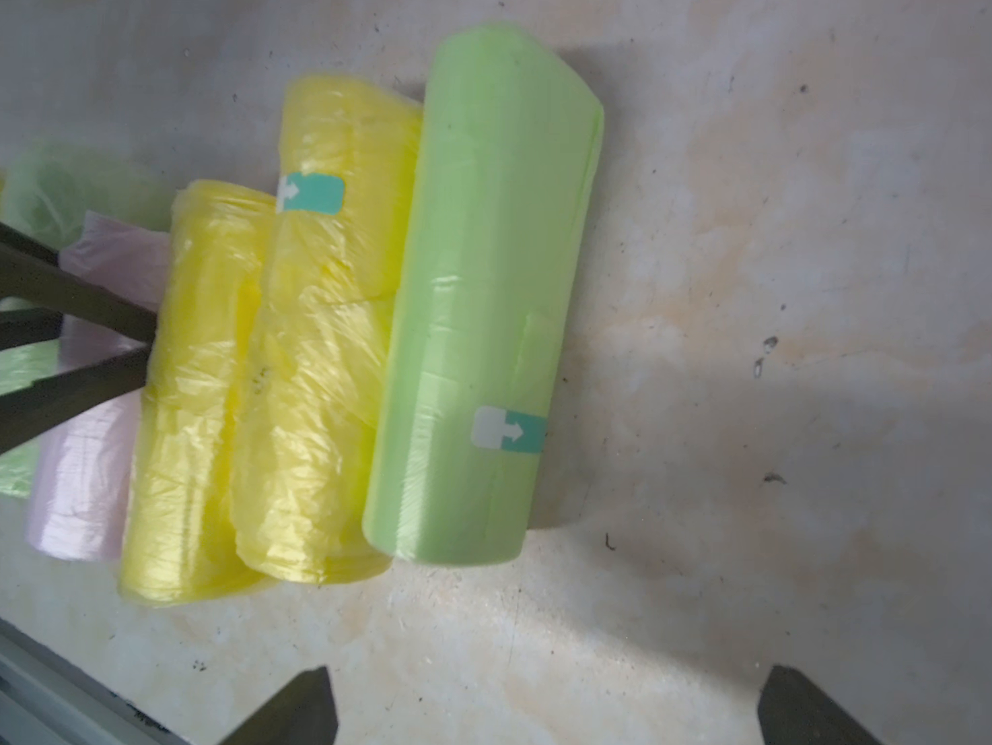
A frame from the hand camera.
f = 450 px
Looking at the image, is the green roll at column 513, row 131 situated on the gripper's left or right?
left
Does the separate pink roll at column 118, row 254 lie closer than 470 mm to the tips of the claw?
Yes
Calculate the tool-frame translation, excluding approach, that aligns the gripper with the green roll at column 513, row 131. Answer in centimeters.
left 1.0, up 9.7
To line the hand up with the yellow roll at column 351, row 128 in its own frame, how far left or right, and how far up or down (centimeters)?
left 5.6, up 9.9
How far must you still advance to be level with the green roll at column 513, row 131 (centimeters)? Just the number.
6.4
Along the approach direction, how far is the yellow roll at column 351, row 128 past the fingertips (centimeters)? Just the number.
8.1
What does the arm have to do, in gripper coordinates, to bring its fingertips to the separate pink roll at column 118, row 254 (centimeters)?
left 15.9, up 6.5, forward 10.9
